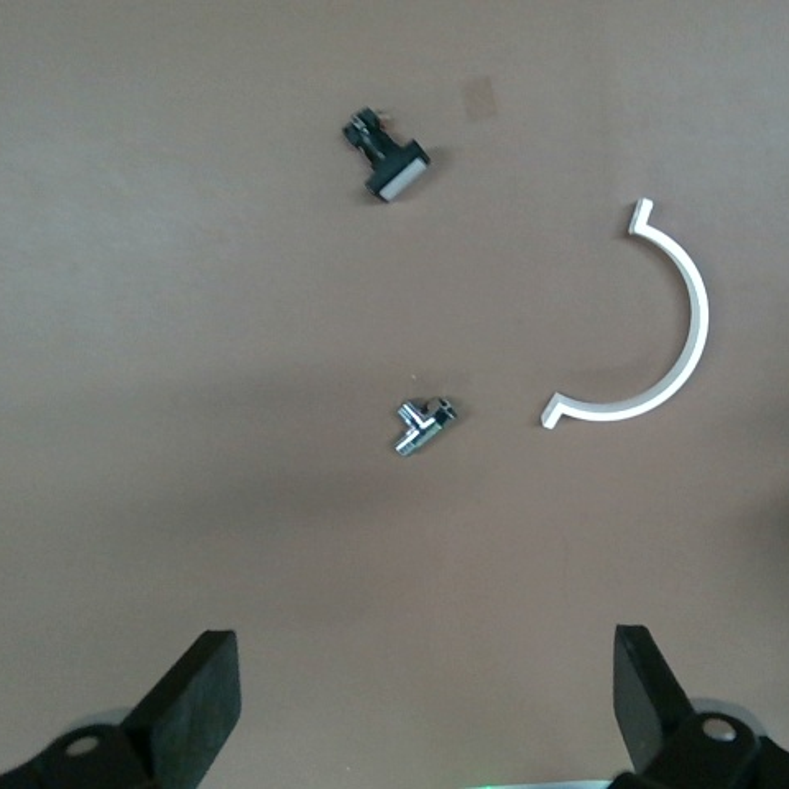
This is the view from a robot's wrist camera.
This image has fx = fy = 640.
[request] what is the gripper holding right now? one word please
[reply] nothing
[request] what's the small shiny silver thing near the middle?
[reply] it looks like a t-shaped metal pipe fitting.
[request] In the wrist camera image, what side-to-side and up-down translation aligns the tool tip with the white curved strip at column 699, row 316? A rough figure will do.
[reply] right: 7 inches and up: 4 inches
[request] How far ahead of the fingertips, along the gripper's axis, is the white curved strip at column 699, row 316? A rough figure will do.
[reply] approximately 14 inches
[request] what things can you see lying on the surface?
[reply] black fitting, shiny metal t-shaped piece, white curved strip
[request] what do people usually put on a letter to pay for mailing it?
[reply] a postage stamp
